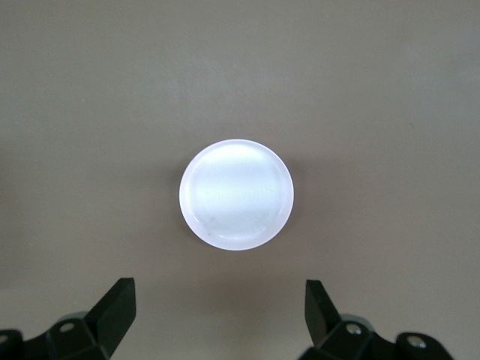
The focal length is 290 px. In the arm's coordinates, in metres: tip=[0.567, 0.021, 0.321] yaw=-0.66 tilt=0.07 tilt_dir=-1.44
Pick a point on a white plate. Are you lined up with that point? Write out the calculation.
White plate: pixel (236, 193)
Where the gripper would land: (224, 185)
Error right in the image ~ 0.021 m
Error up in the image ~ -0.014 m
Image right, in the arm's axes = (cos(yaw), sin(yaw)) = (cos(-0.66), sin(-0.66)) = (0.790, -0.613)
Image up, in the arm's axes = (-sin(yaw), cos(yaw)) = (0.613, 0.790)
Move = error right * image right + error up * image up = 0.021 * (0.790, -0.613) + (-0.014) * (0.613, 0.790) = (0.008, -0.024) m
New position = tip + move = (0.567, 0.021) + (0.008, -0.024) = (0.575, -0.003) m
Length of the move = sqrt(0.008**2 + (-0.024)**2) = 0.025 m
Lined up (within 0.02 m)? 0.025 >= 0.02, so no
